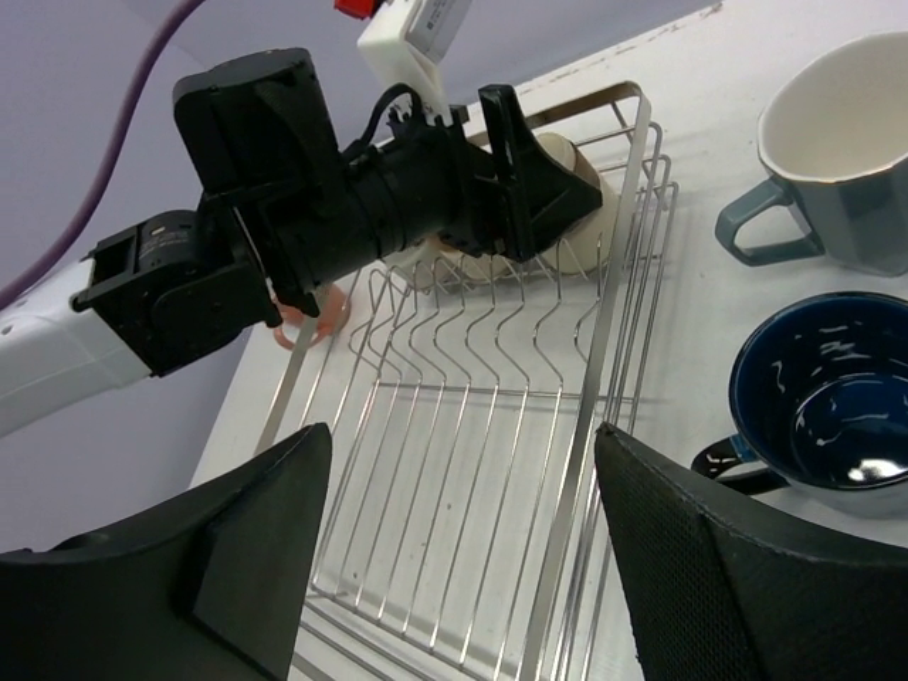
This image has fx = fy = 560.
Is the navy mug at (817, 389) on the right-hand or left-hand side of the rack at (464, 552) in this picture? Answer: right
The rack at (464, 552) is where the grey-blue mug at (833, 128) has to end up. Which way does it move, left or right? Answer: left
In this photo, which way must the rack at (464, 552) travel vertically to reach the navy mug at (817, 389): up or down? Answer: up
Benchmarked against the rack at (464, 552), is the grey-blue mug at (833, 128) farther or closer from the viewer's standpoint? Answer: closer
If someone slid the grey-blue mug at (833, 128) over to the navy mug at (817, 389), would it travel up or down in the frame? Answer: down
